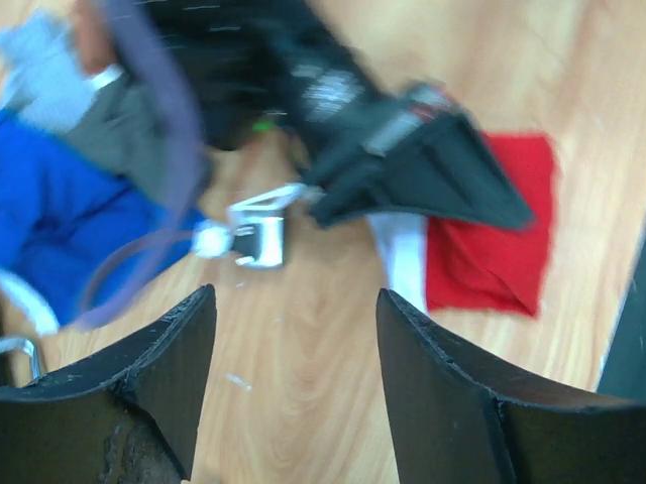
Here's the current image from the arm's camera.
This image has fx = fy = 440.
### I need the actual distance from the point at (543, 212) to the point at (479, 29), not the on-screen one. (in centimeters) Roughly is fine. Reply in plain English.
A straight line from the point at (543, 212) to the point at (479, 29) would be 14 cm long.

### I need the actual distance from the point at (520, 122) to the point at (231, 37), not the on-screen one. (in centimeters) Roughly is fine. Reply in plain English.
A straight line from the point at (520, 122) to the point at (231, 37) would be 19 cm long.

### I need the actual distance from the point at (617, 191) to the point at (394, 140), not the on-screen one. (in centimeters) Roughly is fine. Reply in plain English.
A straight line from the point at (617, 191) to the point at (394, 140) would be 14 cm long.

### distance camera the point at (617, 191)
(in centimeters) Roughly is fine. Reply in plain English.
The z-distance from the camera to the point at (617, 191) is 27 cm.

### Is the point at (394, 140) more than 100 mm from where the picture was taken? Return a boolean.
True

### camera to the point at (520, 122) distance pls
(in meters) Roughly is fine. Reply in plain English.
Along the camera's viewing axis, the point at (520, 122) is 0.29 m out.

